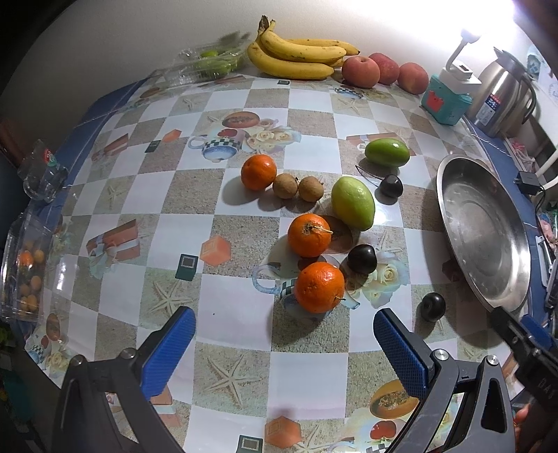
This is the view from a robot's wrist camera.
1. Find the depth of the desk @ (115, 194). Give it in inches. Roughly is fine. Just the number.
9
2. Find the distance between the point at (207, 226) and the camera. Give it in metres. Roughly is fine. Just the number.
0.20
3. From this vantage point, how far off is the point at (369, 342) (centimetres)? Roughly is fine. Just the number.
16
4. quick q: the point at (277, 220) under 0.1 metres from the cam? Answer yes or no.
No.
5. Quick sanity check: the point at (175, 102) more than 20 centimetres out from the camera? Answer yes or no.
Yes.
